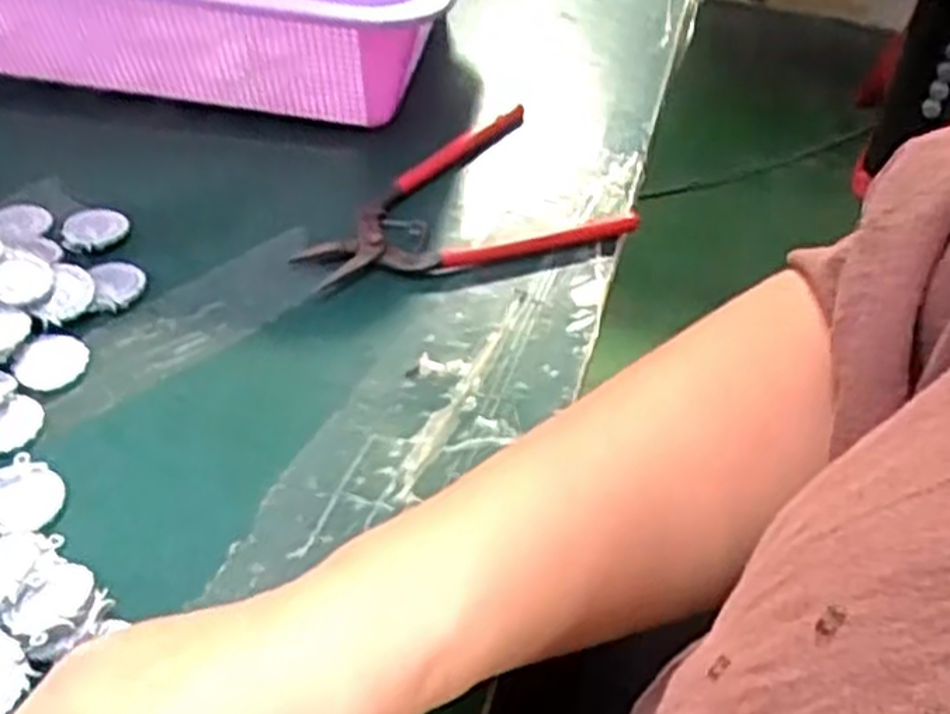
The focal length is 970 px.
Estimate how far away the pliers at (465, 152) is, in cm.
46.2
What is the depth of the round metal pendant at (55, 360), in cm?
38.0
